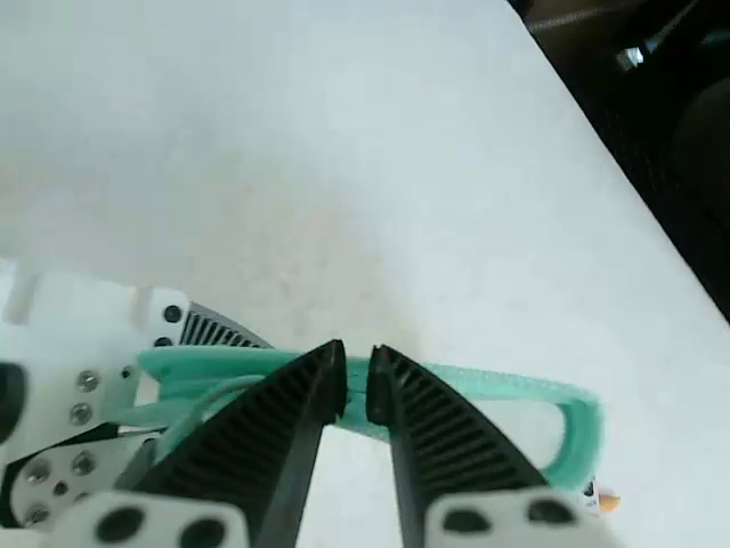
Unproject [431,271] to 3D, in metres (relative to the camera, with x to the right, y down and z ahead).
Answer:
(0.042, -0.002, 0.387)

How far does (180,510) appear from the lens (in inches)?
2.86

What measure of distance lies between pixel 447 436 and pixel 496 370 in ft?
0.96

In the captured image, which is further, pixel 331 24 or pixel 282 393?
pixel 331 24

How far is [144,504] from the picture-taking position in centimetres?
7.3

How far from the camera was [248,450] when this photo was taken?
0.09m

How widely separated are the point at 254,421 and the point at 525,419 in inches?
12.26

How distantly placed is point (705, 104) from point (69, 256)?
72.3cm

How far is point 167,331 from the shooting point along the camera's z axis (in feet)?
0.55

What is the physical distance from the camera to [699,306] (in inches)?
17.79

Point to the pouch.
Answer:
[491,384]

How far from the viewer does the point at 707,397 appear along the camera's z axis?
42.4 centimetres

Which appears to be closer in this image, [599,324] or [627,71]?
[599,324]

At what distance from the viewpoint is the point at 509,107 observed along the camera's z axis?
1.506 feet

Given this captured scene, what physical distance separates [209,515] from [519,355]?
1.121ft

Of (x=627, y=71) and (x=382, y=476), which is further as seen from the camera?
(x=627, y=71)

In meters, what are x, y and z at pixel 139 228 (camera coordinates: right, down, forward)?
(-0.152, -0.029, 0.333)

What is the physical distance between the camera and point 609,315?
1.383ft
